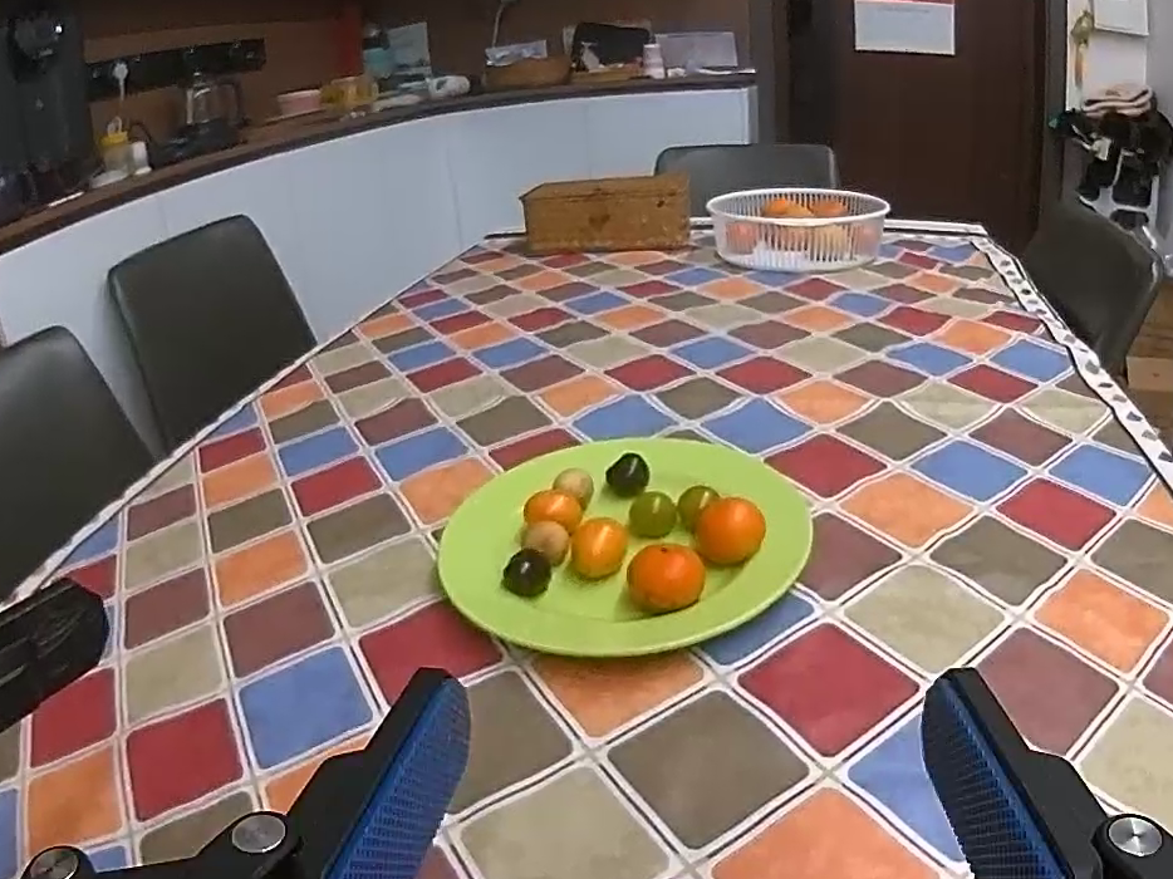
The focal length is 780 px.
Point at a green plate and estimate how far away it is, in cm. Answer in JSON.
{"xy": [575, 618], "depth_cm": 39.5}
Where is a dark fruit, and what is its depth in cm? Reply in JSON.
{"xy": [528, 573], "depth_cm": 41.3}
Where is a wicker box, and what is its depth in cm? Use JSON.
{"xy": [569, 215], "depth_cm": 113.3}
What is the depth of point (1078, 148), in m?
2.041
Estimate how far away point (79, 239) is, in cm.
88.4
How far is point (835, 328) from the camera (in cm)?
79.9
